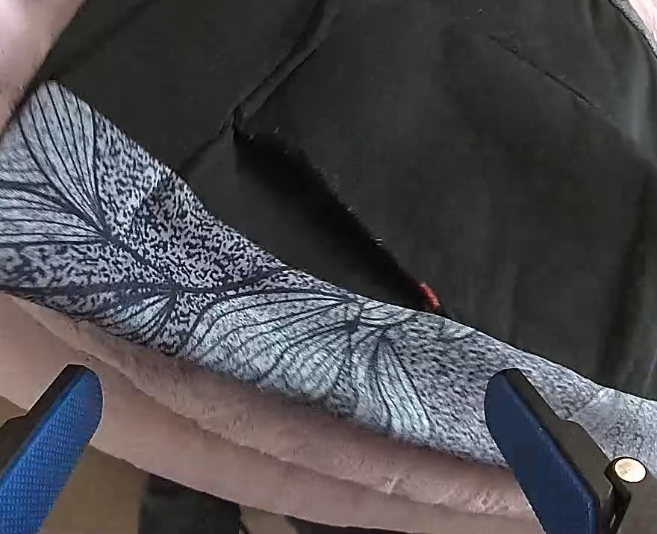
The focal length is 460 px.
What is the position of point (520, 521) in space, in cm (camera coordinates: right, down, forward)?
(8.9, 11.6, 17.4)

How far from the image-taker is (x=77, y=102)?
0.303 ft

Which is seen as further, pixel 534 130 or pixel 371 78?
pixel 534 130

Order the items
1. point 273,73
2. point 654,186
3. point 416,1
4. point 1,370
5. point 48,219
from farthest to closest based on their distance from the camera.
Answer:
point 654,186 → point 416,1 → point 273,73 → point 1,370 → point 48,219

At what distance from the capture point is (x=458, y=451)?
0.132m

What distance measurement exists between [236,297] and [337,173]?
0.168 feet

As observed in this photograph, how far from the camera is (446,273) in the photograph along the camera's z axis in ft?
0.488

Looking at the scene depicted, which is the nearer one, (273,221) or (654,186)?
(273,221)

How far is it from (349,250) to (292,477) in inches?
2.98

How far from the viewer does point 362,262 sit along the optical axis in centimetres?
13.8

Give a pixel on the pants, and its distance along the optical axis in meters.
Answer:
(475, 116), 0.168 meters

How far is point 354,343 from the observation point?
12.3 cm

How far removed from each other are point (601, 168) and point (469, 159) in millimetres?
85

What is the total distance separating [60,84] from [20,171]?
0.086 feet

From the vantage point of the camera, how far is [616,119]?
0.717ft

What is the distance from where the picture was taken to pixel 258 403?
0.407ft

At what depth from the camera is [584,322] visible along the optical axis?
172 mm

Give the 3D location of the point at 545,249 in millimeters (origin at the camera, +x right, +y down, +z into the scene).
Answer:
(86, -6, 170)
